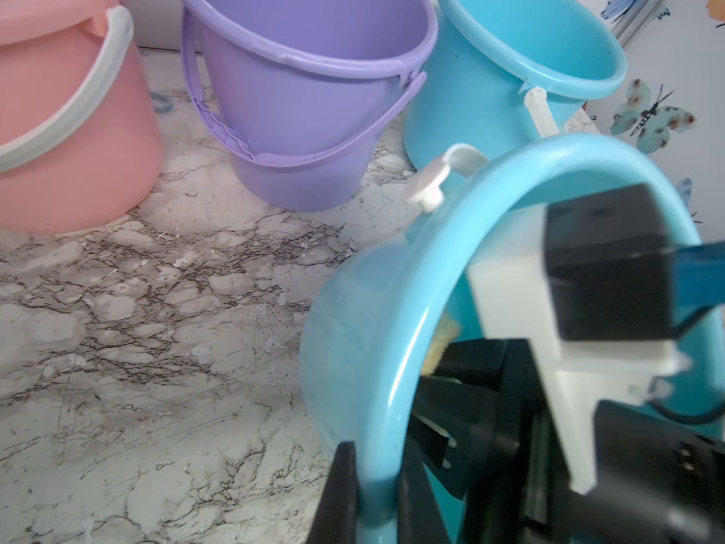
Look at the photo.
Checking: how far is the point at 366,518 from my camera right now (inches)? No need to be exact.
About 3 in from the camera.
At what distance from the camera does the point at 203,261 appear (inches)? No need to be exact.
12 in from the camera.
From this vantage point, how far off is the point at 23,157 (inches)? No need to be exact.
The depth is 7 in.
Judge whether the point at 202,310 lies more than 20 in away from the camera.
no
